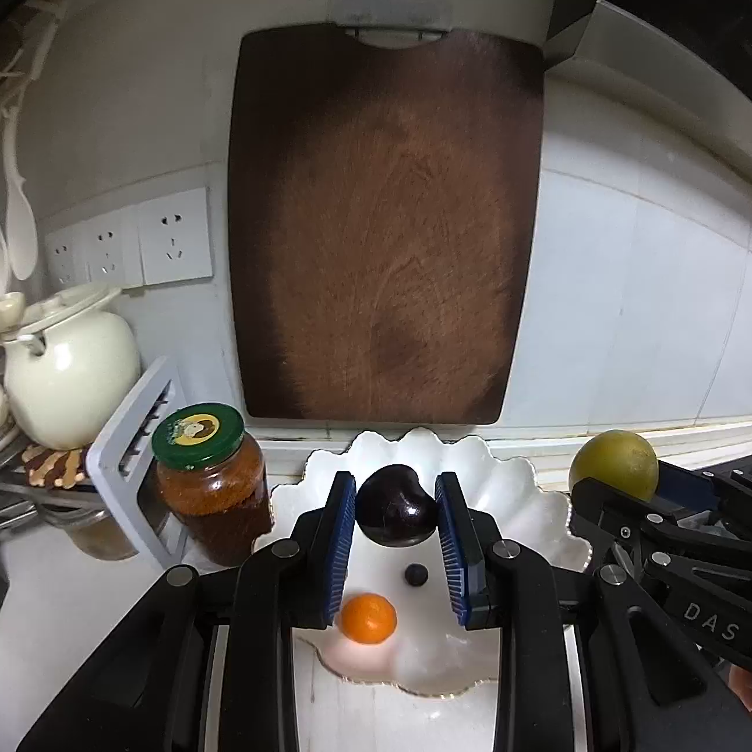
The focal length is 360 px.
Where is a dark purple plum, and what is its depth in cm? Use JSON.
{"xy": [396, 505], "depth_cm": 11.0}
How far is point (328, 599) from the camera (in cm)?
6.5
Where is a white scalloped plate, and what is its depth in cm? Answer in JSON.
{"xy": [503, 483], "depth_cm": 36.4}
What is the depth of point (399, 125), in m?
0.228
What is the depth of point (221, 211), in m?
0.273
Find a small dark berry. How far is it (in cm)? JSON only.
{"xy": [415, 573], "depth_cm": 29.2}
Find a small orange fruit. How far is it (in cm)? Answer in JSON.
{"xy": [369, 618], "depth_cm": 23.0}
